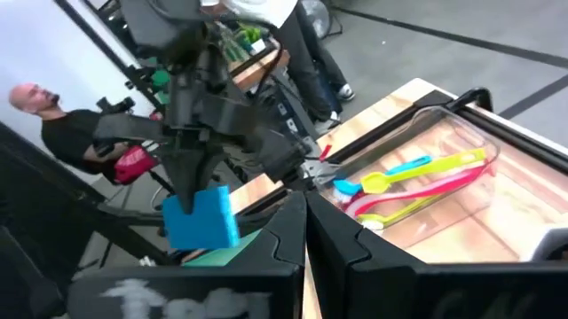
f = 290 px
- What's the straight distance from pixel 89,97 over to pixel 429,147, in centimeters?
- 355.6cm
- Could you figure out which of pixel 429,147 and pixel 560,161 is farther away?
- pixel 429,147
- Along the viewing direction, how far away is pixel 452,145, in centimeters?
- 55.5cm
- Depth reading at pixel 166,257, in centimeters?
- 65.3cm
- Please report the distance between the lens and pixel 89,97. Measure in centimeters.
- 312.6cm
